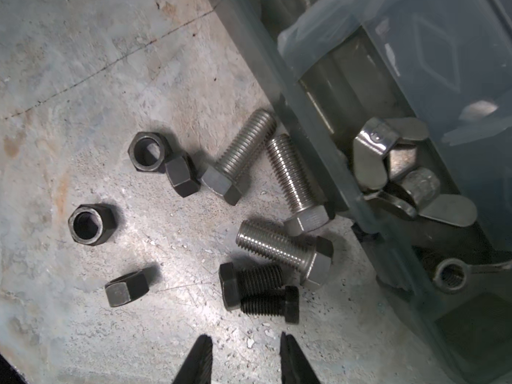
Q: If the image is rotated 180 degrees, which side of the black screw located at 272,304 does the small black nut located at 127,287 end up on: right or left?
A. left
B. right
A: B
Q: Which way should the small black nut located at 127,287 be pushed to move it toward the nearest side edge of the photo, left or right?
A. left
B. right
A: A
